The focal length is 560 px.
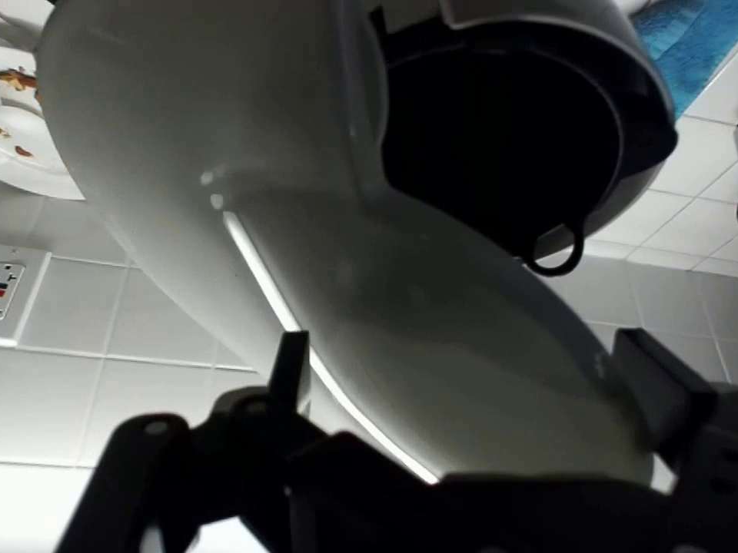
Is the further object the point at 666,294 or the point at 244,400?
the point at 666,294

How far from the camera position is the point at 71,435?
543 mm

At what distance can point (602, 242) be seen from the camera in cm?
78.0

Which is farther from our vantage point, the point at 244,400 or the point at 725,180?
the point at 725,180

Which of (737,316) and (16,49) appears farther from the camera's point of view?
(737,316)

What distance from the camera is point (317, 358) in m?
0.159

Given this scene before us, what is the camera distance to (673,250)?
79.2 centimetres

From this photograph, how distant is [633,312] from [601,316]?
0.053 metres

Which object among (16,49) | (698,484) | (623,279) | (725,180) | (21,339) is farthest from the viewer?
(623,279)

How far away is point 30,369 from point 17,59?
29.9 cm

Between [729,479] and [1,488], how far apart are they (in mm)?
592

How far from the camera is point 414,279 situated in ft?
0.473

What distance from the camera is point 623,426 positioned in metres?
0.136

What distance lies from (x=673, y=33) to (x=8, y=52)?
22.93 inches

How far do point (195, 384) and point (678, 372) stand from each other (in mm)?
545

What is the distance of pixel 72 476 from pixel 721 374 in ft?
2.557

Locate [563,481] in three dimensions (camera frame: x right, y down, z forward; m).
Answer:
(0.033, 0.035, 0.096)

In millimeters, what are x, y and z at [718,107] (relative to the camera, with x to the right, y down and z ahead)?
(353, -172, 581)

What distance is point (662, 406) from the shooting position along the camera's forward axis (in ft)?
0.443

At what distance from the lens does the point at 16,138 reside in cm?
58.3

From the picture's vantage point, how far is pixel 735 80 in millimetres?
554

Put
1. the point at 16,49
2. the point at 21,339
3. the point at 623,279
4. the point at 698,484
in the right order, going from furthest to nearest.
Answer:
the point at 623,279 → the point at 21,339 → the point at 16,49 → the point at 698,484

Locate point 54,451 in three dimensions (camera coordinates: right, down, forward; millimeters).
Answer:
(-301, 167, 532)
